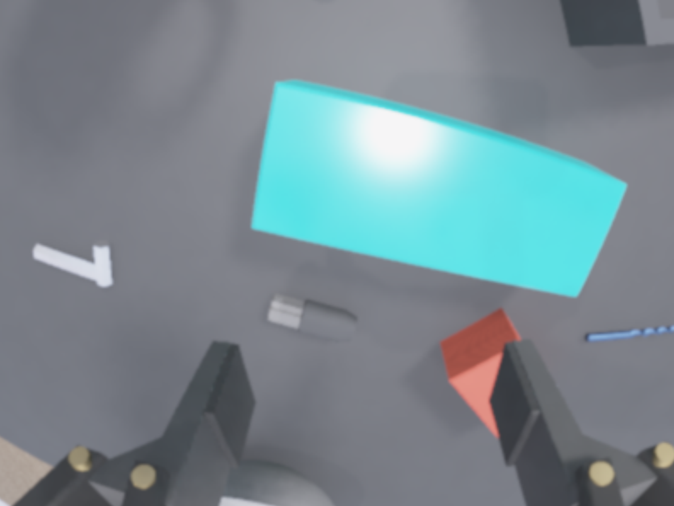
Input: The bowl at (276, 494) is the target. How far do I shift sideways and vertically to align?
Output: Correction is 5.5cm to the left and 15.1cm down.
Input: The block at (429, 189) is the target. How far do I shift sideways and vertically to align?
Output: Correction is 1.9cm to the right and 2.9cm up.
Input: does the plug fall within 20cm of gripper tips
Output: yes
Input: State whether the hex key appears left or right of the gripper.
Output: For the hex key, it's left.
